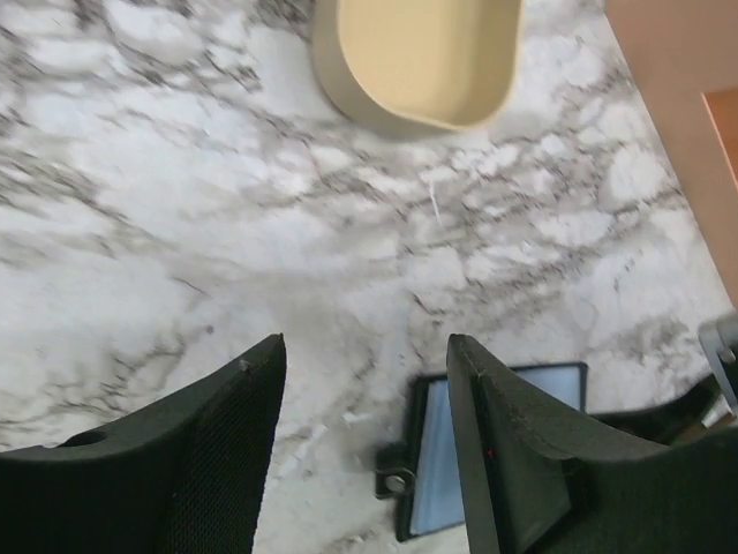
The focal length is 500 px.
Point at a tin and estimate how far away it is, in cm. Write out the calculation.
Position in the image: (421, 52)
Edges: (314, 69), (516, 69)
Span in pixels = 516 − 314 = 202 px
Real span ≈ 10.4 cm
Distance = focal length × real span ÷ span in pixels = 500 × 10.4 ÷ 202 = 25.7 cm
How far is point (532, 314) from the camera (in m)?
0.34
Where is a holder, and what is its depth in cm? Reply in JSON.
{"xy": [434, 463], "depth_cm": 30.4}
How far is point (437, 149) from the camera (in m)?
0.29
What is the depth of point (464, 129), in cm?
25.1
